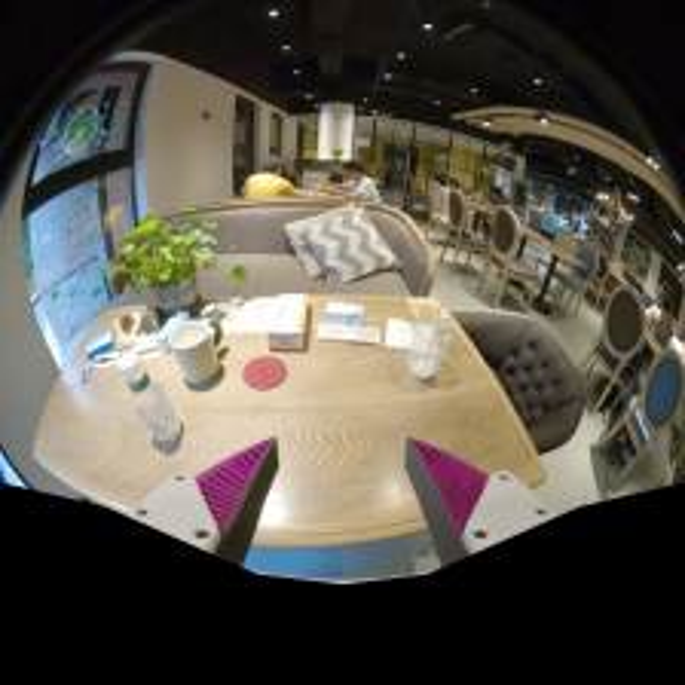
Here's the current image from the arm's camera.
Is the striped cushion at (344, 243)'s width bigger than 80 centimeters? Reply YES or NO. NO.
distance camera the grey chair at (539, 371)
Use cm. Its depth is about 73.9 centimeters.
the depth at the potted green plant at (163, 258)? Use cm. It's about 50.7 centimeters away.
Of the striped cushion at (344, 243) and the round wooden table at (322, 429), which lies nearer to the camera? That would be the round wooden table.
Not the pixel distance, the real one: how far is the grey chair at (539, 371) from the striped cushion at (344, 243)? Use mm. Roughly 1062 millimeters in a straight line.
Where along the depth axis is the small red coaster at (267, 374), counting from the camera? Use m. The camera is 0.504 meters from the small red coaster at (267, 374).
